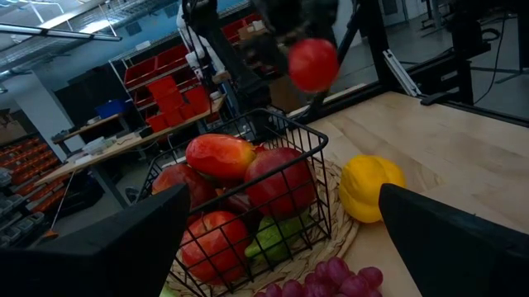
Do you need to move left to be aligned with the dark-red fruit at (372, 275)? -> No
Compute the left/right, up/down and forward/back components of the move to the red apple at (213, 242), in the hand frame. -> Left 0.067 m, down 0.133 m, forward 0.137 m
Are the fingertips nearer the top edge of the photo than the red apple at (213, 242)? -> Yes
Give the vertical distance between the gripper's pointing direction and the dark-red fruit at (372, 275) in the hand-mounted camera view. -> Down 0.126 m
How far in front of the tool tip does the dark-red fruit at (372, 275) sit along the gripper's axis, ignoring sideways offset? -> About 0.086 m
